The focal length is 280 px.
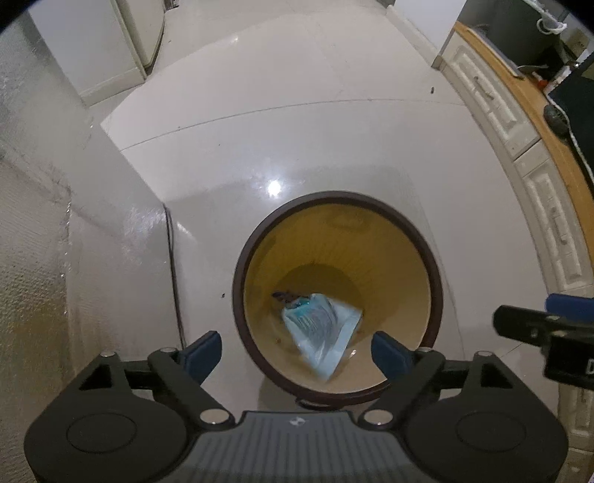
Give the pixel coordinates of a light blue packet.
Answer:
[321, 334]

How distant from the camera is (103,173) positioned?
27.7 cm

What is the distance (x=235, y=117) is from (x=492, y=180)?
2.521ft

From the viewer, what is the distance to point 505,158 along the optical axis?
64.4 centimetres

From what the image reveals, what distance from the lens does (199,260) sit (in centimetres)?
56.1

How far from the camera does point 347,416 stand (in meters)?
0.061

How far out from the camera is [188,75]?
67.8 centimetres

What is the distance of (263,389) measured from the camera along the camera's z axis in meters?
0.516

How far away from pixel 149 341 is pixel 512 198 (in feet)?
3.274

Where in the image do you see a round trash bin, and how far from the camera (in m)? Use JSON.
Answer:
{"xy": [431, 267], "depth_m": 0.314}

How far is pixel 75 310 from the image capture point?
0.188 m

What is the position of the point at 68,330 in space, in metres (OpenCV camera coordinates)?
(-0.192, 0.049, 0.171)

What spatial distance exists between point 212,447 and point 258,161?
0.645m

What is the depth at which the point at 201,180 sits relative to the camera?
59.9cm

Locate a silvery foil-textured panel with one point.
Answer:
(33, 260)

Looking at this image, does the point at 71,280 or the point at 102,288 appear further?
the point at 102,288

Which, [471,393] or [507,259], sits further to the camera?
[507,259]

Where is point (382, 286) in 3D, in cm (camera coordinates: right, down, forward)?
(14.4, 2.4, 44.8)

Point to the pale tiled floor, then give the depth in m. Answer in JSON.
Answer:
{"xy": [297, 141], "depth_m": 0.635}

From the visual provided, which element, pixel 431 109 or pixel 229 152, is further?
pixel 431 109

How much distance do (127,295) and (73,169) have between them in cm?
17.3
